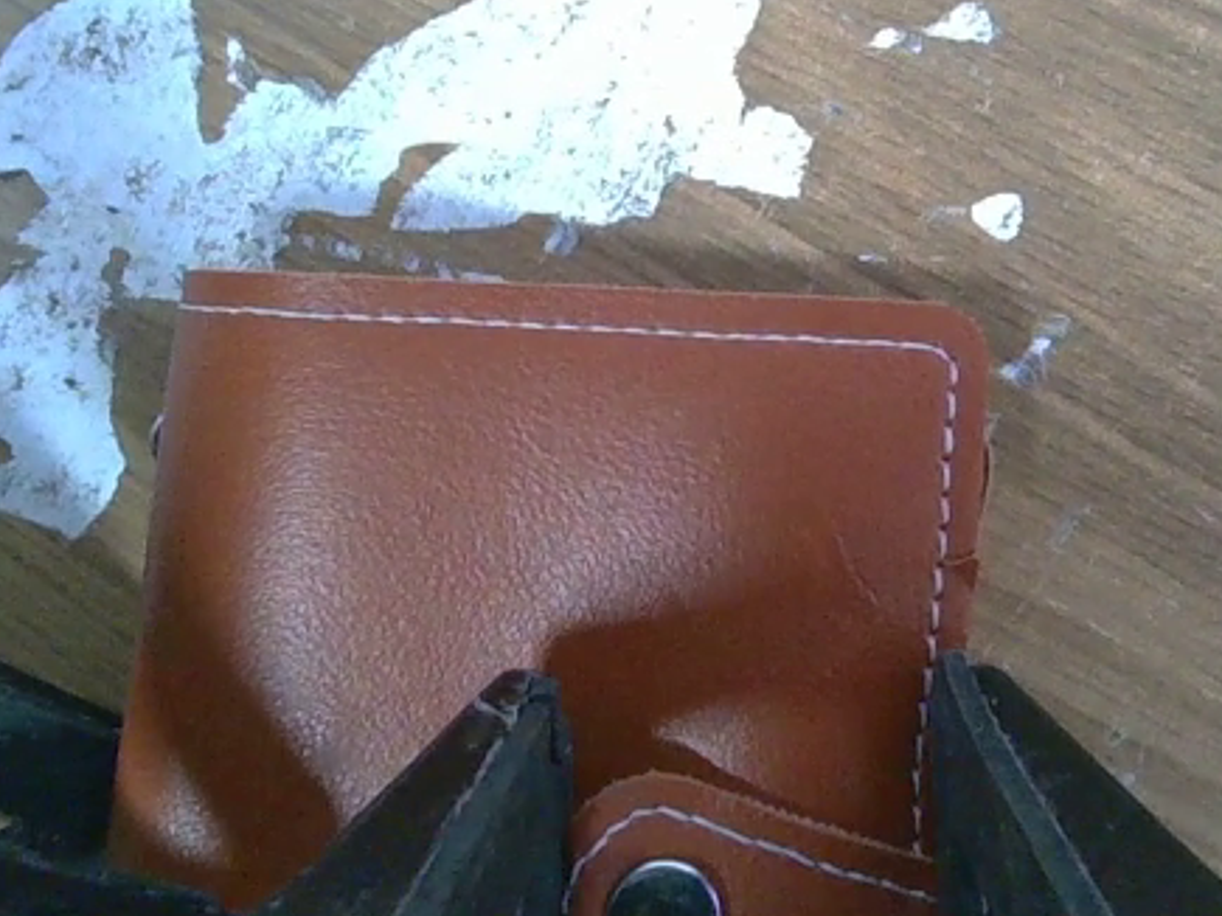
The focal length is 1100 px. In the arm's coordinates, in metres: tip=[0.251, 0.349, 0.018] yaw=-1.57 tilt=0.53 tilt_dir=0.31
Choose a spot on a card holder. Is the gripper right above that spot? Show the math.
Card holder: at (549, 521)
Where the gripper would land: (751, 733)
Error right in the picture ≈ -0.016 m
Error up in the picture ≈ 0.019 m
Picture right, in the arm's axes = (cos(yaw), sin(yaw)) = (cos(-1.57), sin(-1.57)) = (0.001, -1.000)
Picture up, in the arm's axes = (-sin(yaw), cos(yaw)) = (1.000, 0.001)
Move = error right × picture right + error up × picture up = -0.016 × (0.001, -1.000) + 0.019 × (1.000, 0.001) = (0.019, 0.016) m
Goal = tip + move = (0.251, 0.349) + (0.019, 0.016) = (0.270, 0.365) m
Length of the move = √(0.019² + 0.016²) = 0.025 m
Lined up (within 0.02 m)? 0.025 ≥ 0.02, so no
